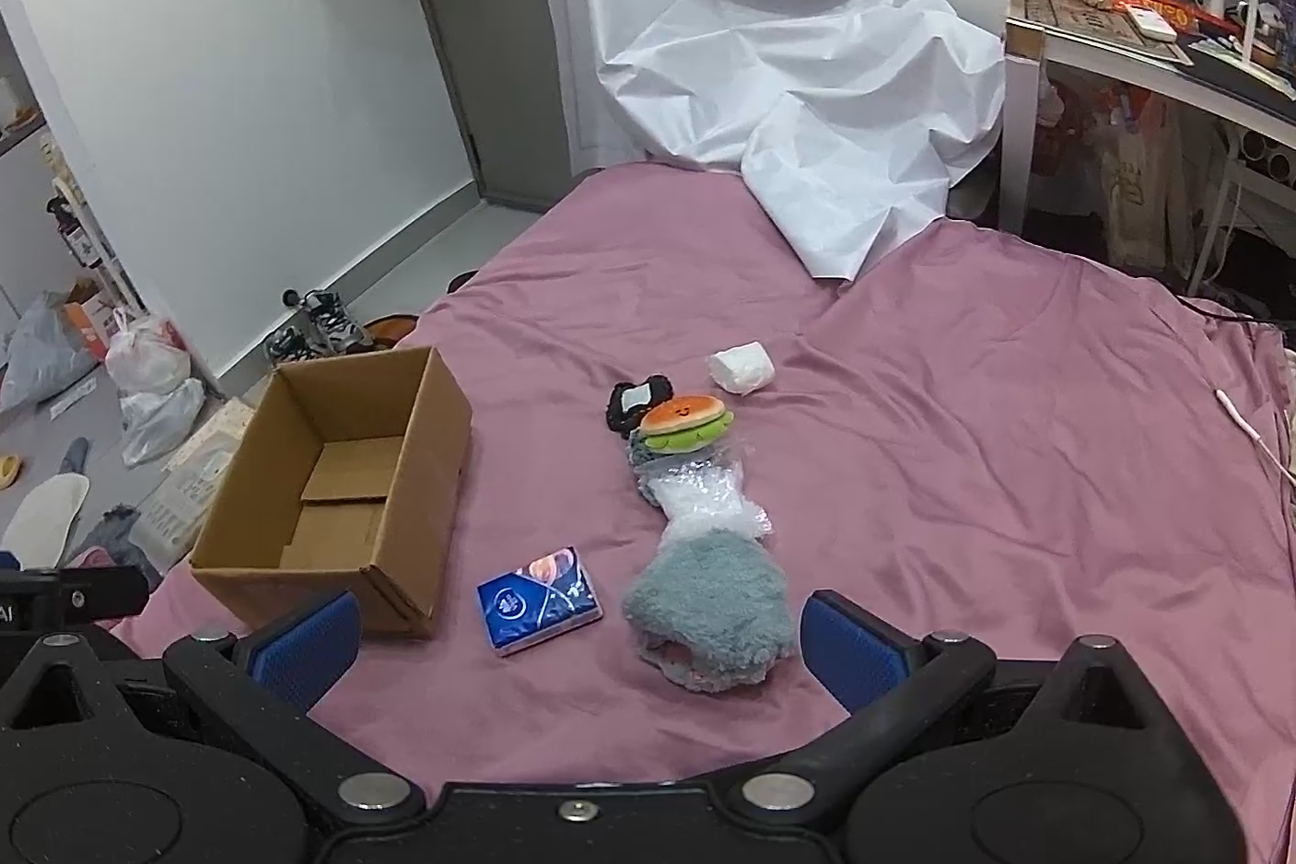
Say the depth of the blue packet at pixel (546,600). [millimeters]
415 millimetres
The blue packet at pixel (546,600): how long in millimeters?
70 millimetres
I need to know which is nearer the camera, the pink bedsheet at pixel (991,441) or the white plastic sheet at pixel (720,38).
The pink bedsheet
Length of the straight line joining the burger plush at pixel (684,425) and the pink bedsheet at pixel (991,441) in millimeters?
226 millimetres
